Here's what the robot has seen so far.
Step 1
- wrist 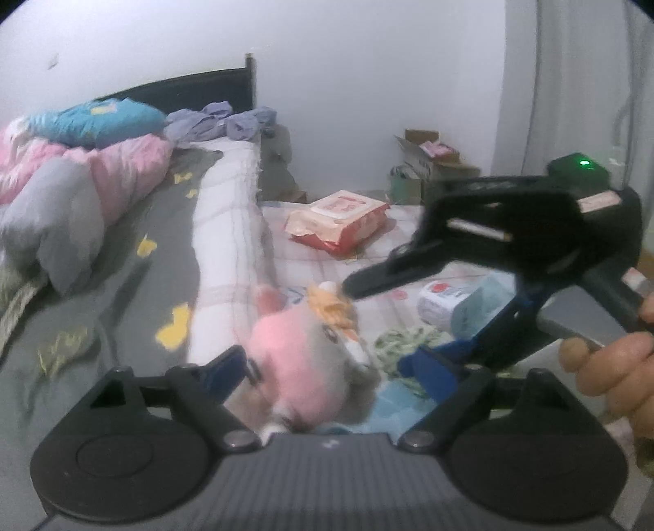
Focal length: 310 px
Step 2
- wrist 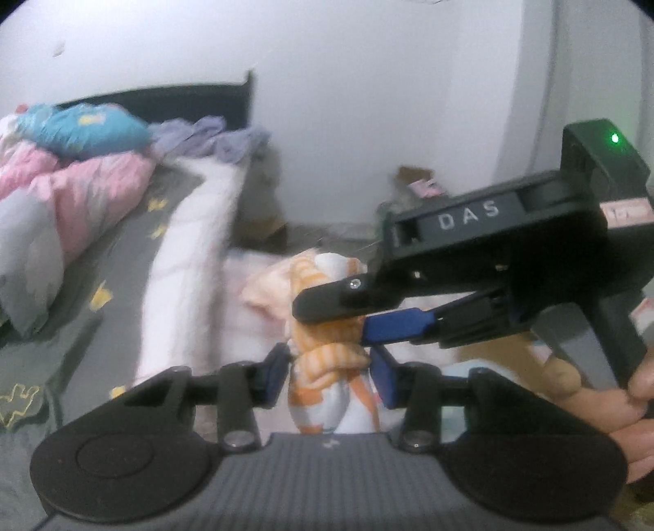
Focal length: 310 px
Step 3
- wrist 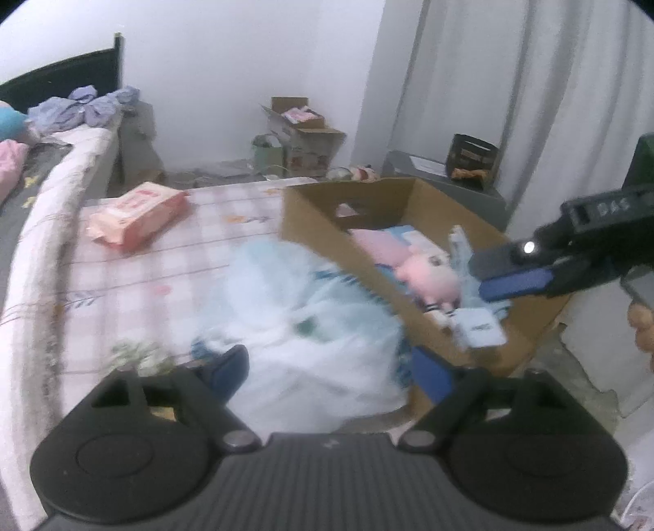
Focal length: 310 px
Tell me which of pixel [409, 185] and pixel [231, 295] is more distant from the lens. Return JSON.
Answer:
{"value": "pixel [409, 185]"}
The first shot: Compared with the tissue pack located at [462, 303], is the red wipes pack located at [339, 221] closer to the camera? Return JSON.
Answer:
{"value": false}
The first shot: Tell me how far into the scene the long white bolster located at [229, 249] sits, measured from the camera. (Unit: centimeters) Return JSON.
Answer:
{"value_cm": 36.9}
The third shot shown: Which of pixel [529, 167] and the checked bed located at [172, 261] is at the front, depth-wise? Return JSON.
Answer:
{"value": "checked bed located at [172, 261]"}
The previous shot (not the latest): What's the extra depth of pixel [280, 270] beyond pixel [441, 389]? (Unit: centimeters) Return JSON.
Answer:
{"value_cm": 42.4}
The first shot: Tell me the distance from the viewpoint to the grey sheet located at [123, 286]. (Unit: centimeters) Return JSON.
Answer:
{"value_cm": 32.6}
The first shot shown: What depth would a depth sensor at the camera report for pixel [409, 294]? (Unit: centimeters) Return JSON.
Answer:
{"value_cm": 41.2}
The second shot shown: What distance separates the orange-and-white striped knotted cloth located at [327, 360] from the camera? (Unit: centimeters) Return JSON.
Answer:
{"value_cm": 13.6}
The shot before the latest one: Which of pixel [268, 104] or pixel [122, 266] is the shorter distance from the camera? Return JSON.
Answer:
{"value": "pixel [122, 266]"}
